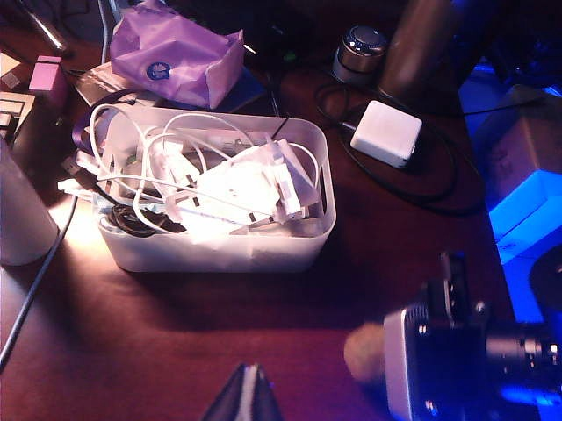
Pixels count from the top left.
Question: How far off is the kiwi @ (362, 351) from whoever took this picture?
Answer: Depth: 0.371 metres.

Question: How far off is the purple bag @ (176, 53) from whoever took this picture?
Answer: Depth: 0.469 metres.

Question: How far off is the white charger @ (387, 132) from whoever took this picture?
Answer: Depth: 0.535 metres.

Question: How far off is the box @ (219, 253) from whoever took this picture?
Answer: Depth: 0.388 metres.

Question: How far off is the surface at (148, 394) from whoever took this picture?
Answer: Depth: 0.357 metres.

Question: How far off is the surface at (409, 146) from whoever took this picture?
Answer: Depth: 0.528 metres.

